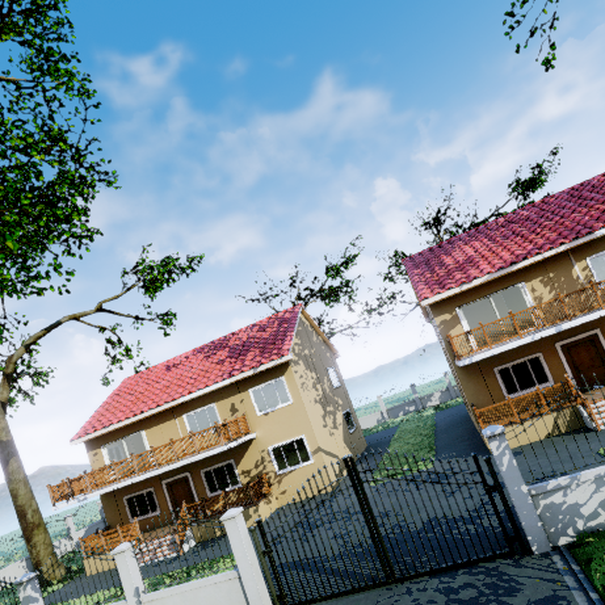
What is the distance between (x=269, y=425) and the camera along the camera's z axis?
802 inches

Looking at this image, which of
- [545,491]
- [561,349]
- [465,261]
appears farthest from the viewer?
[465,261]

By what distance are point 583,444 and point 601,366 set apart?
202 inches

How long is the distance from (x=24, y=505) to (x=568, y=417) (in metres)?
26.3

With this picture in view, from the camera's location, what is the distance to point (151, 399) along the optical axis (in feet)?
74.8

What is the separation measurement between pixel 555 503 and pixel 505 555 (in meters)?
1.50

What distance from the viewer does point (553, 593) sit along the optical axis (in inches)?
250

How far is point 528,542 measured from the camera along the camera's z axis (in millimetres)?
8235

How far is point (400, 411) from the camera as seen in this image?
36.4 meters

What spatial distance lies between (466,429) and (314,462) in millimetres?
8480

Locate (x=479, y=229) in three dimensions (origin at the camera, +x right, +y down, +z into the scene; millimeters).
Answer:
(9672, -3859, 22849)

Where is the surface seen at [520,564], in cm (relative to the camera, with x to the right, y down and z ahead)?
(421, 509, 749)

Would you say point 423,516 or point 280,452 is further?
point 280,452

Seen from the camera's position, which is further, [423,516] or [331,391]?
[331,391]

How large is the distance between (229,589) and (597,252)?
1811 centimetres

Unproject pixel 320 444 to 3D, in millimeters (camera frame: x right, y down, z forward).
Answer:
(917, 6992, 19859)

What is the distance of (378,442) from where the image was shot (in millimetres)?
27639

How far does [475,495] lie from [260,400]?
11439mm

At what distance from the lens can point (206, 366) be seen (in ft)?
76.7

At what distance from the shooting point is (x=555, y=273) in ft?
56.9

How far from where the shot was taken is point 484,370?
17707mm

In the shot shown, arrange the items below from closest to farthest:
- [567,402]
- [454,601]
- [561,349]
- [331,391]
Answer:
1. [454,601]
2. [567,402]
3. [561,349]
4. [331,391]

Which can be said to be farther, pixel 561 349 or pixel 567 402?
pixel 561 349
